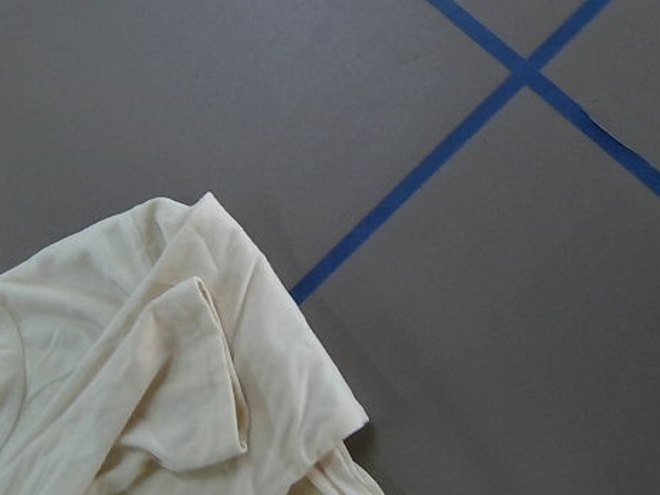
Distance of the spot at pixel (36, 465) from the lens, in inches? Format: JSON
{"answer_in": 14.9}
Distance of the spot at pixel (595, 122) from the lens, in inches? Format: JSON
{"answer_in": 13.6}
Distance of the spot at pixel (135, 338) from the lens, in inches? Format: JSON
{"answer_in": 14.3}
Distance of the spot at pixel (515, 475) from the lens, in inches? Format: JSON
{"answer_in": 12.8}
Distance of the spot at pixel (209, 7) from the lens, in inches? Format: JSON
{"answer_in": 16.4}
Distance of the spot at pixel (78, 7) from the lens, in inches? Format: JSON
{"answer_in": 17.3}
